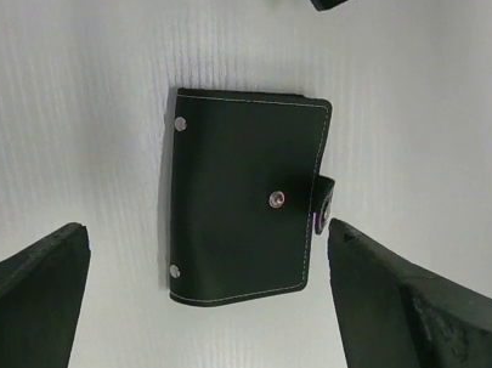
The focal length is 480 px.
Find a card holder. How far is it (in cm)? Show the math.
Pixel: (249, 196)
Edge pixels: (246, 299), (256, 94)
Size in pixels = sqrt((256 - 246)**2 + (299 - 94)**2) = 205 px
Physical size ~ 10.5 cm
Distance = focal length * physical size / size in pixels = 480 * 10.5 / 205 = 24.6 cm
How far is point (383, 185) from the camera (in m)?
0.284
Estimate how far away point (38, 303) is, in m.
0.105
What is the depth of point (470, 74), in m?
0.290
